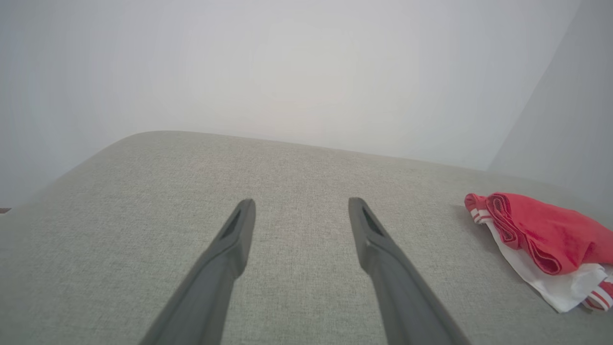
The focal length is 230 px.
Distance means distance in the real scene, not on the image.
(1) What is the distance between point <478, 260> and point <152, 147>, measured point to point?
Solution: Estimated: 522 millimeters.
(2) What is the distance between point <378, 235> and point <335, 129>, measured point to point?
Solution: Estimated: 636 millimeters.
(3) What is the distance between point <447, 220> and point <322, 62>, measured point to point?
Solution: Estimated: 480 millimeters.
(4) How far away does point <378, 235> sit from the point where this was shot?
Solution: Looks like 82 millimeters.
